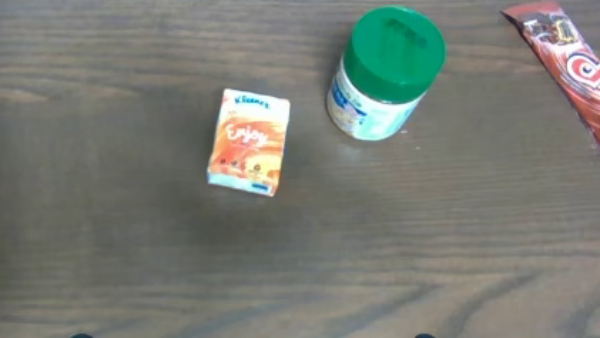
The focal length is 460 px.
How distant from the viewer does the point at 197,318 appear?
309 millimetres

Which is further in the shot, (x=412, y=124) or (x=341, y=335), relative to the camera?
(x=412, y=124)

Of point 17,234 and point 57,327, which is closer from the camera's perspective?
point 57,327

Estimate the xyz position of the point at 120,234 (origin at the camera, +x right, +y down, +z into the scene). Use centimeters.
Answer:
(-13.1, 4.8, 32.4)

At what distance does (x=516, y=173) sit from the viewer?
1.311 feet

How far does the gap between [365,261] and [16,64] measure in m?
0.326

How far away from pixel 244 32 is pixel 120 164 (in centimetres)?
16.4

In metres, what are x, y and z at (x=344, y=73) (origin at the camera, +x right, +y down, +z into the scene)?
(0.030, -0.068, 0.343)

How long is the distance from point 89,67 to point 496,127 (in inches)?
13.75

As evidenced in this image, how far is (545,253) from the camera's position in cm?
37.2

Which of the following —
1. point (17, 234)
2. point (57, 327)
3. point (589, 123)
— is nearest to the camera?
point (57, 327)

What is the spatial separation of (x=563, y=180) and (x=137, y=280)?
0.348m

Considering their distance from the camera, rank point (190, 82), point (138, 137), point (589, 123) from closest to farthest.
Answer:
1. point (138, 137)
2. point (190, 82)
3. point (589, 123)

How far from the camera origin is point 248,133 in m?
0.341

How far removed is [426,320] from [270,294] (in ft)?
0.371

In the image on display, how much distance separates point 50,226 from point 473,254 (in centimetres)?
31.6

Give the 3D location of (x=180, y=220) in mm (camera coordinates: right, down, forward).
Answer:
(-89, 38, 336)

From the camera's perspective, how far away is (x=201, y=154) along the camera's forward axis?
0.361 metres

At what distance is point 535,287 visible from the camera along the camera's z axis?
359 mm

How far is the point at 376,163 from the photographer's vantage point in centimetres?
38.3

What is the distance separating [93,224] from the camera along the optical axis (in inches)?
12.75

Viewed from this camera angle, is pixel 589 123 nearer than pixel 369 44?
No

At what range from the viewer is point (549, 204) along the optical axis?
392mm
